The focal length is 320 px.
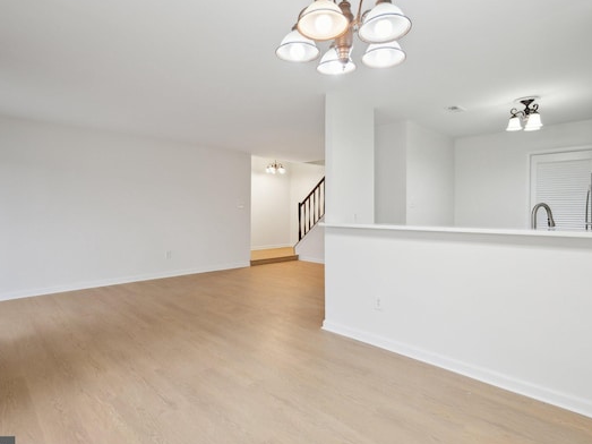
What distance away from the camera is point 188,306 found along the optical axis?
4183 mm

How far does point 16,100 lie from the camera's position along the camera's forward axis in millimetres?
3727

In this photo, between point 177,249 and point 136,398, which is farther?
point 177,249

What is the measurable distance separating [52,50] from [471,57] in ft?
11.0

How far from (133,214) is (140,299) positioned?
175 centimetres

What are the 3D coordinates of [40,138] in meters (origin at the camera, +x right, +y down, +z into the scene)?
(-3.70, -1.20, 4.68)

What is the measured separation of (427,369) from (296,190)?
25.7 ft

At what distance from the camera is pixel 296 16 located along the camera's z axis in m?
2.06

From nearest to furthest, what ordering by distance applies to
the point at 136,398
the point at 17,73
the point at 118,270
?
1. the point at 136,398
2. the point at 17,73
3. the point at 118,270

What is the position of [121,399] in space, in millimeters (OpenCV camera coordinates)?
(-1141, 1160, 2124)

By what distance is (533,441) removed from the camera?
1713 millimetres

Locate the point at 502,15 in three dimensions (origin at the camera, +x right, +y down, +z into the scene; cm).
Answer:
(131, -131, 203)

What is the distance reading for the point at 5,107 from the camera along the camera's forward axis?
3978mm

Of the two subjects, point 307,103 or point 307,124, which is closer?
point 307,103

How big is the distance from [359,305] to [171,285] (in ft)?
11.3

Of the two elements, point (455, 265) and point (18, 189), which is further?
point (18, 189)

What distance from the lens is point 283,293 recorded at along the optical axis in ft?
15.8

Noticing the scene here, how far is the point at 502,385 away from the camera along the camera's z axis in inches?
88.4

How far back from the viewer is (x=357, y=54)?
2.51m

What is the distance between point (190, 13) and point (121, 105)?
2.37 meters

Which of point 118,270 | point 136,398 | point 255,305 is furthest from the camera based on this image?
point 118,270

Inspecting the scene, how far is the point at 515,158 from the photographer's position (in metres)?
5.00

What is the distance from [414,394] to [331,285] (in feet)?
4.50
